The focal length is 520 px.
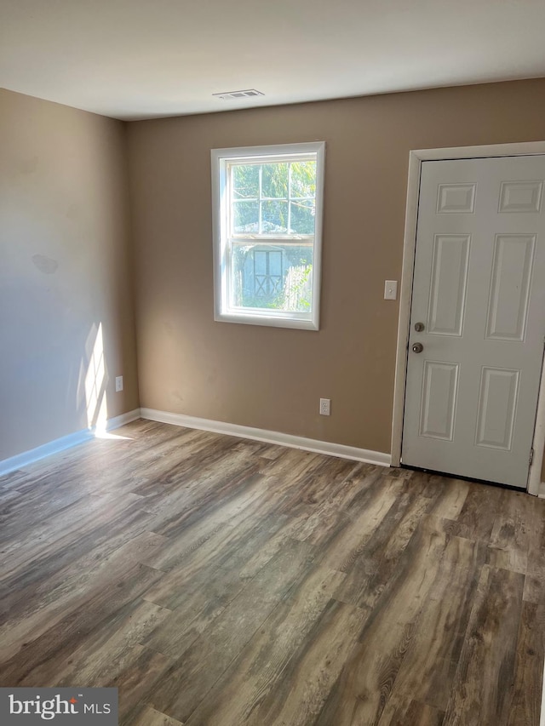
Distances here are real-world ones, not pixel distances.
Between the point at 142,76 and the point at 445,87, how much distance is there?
1762mm

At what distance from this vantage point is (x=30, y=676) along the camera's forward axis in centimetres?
189

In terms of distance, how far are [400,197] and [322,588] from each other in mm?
2385

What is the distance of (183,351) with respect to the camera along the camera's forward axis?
441 centimetres

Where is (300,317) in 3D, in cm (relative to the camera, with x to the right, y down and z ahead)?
(21, -34, 389)

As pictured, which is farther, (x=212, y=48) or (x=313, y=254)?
(x=313, y=254)

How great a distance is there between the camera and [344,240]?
357 centimetres

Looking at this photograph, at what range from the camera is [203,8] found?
2.01 meters

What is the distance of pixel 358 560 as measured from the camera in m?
2.62

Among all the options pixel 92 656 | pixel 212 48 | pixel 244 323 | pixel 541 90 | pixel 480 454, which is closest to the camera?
pixel 92 656

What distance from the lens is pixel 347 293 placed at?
3.62 m

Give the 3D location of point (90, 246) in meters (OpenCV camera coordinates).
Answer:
(-1.40, -0.90, 4.02)

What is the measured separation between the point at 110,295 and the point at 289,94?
6.84ft

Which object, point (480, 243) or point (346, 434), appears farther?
point (346, 434)

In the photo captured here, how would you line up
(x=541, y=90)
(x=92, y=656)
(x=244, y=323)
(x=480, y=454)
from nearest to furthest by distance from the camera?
(x=92, y=656)
(x=541, y=90)
(x=480, y=454)
(x=244, y=323)

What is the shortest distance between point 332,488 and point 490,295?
1.57 m

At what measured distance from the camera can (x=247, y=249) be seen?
13.2 ft

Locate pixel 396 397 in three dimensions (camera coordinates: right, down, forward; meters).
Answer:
(0.86, 0.24, 3.60)

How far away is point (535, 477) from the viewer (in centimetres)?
326

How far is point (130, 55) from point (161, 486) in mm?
2457

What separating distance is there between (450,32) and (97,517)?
9.88 feet

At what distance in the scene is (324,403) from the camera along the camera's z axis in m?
3.87

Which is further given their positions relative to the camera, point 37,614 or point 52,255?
point 52,255
